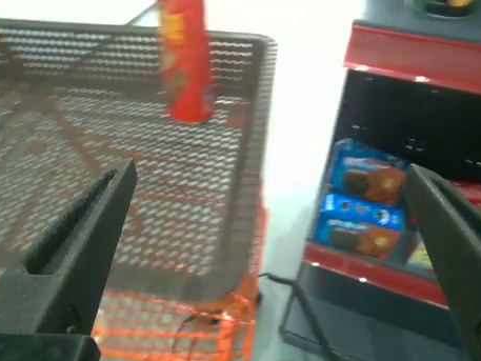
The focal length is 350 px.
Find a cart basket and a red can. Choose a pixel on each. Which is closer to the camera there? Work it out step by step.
Cart basket: pixel (11, 126), depth ≈ 43.6 cm
Red can: pixel (185, 63), depth ≈ 36.4 cm
Depths: 36.4 < 43.6
Closer: red can
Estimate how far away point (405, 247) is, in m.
0.59
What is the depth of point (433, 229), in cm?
11.0
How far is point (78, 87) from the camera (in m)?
0.49
